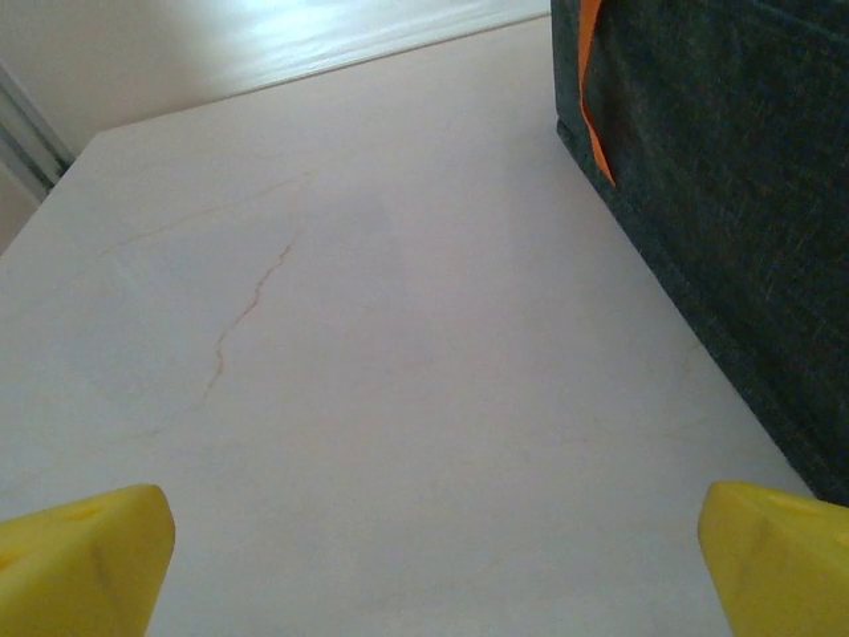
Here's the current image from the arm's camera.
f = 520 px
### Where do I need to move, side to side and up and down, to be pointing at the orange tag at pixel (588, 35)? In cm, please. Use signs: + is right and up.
+6.0, +8.4

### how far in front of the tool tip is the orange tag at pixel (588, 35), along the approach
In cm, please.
15.7

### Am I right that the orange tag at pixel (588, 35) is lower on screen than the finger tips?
no

